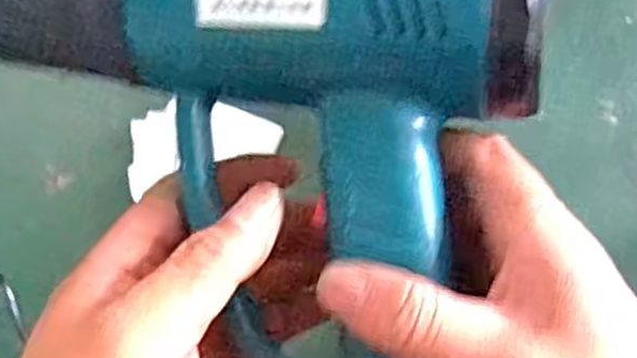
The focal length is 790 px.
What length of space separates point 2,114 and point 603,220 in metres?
0.586

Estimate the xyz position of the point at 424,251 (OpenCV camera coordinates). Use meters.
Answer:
(0.038, 0.026, 0.278)

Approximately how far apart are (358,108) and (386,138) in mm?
15

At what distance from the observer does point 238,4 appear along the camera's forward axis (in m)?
0.275

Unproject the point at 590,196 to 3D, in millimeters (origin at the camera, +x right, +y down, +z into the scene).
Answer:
(259, 17, 729)

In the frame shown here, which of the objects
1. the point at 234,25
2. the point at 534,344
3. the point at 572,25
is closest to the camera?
the point at 534,344

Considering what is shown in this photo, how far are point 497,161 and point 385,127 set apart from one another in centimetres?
4.3

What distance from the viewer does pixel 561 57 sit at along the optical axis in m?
0.752

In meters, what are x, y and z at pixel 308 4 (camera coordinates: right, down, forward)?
(-0.003, -0.060, 0.270)

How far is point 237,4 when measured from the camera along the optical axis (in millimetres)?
275

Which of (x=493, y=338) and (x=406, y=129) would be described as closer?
(x=493, y=338)

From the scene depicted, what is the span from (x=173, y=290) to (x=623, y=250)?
0.558 metres

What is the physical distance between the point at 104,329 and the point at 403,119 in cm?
12.2

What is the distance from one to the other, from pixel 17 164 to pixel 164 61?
541mm

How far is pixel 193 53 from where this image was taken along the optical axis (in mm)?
300

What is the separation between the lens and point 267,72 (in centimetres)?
29.6

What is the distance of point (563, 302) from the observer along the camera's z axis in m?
0.244

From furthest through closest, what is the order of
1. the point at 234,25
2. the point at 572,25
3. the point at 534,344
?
the point at 572,25 → the point at 234,25 → the point at 534,344

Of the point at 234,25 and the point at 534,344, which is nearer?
the point at 534,344

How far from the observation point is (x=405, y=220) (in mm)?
281

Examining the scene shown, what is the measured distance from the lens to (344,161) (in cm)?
29.2

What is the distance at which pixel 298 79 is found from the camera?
29.4 cm

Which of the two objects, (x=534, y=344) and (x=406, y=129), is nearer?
(x=534, y=344)
